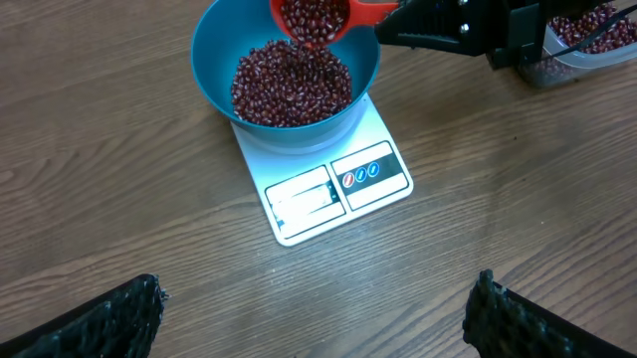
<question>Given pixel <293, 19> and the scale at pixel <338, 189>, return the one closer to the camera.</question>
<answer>pixel <293, 19></answer>
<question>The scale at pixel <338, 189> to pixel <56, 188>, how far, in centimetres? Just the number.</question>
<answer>30.3</answer>
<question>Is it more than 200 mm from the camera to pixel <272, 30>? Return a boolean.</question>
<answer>true</answer>
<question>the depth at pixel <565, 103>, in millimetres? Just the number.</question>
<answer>388</answer>
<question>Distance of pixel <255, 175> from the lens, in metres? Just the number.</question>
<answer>0.329</answer>
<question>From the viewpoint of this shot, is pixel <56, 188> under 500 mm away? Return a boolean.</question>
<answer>true</answer>
